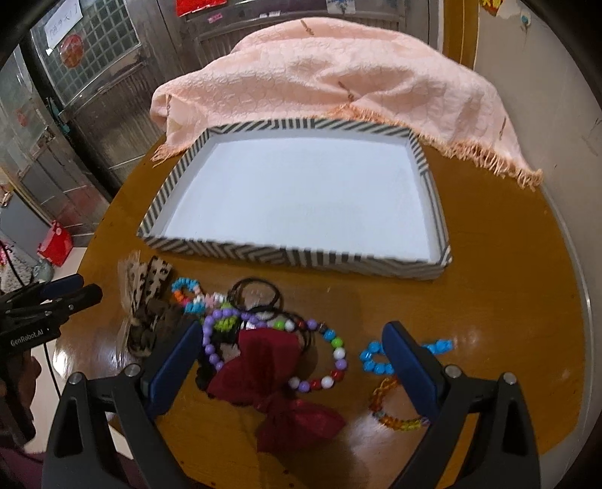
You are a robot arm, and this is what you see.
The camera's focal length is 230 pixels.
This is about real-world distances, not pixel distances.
The straight-line distance between the spot at [183, 139] and the spot at [400, 193] is 0.398 m.
The straight-line distance between the spot at [374, 272] and the spot at [178, 75] is 0.869 m.
The straight-line distance between the spot at [205, 106] and the spot at [419, 342] is 0.541 m.
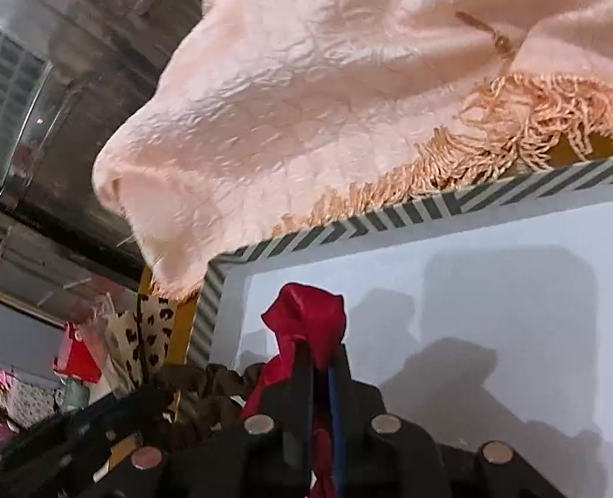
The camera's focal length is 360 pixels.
The straight-line distance between the spot at [473, 295] and the spot at [173, 157] is 0.291 m.
The straight-line distance between the spot at [137, 92] and the spot at [119, 346] is 0.621 m.
The straight-line distance between the spot at [365, 437] and the spot at [592, 426] is 0.121 m.
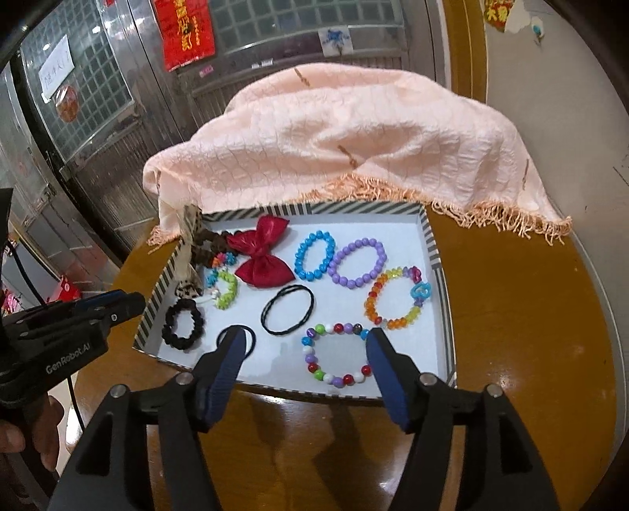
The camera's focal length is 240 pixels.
The straight-line distance between the spot at [241, 152] and the spot at [420, 231] is 0.300 m.
The straight-line distance between the spot at [311, 304] and the spot at [110, 239] is 1.432 m.
The straight-line distance between the spot at [241, 247] and the spot at [165, 155] is 0.298 m.
